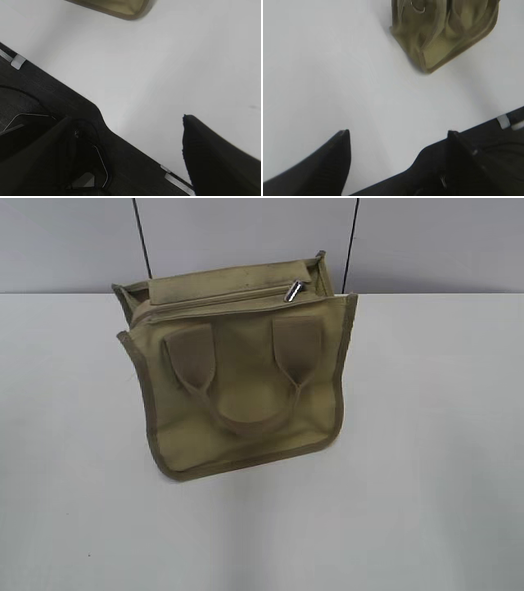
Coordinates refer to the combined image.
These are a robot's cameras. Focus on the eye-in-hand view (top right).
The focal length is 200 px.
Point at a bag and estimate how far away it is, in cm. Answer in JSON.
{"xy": [446, 32], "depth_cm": 43.9}
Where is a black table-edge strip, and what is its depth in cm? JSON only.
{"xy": [485, 127], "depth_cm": 43.0}
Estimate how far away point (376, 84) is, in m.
0.438
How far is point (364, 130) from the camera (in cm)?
39.4
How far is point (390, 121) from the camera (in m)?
0.403
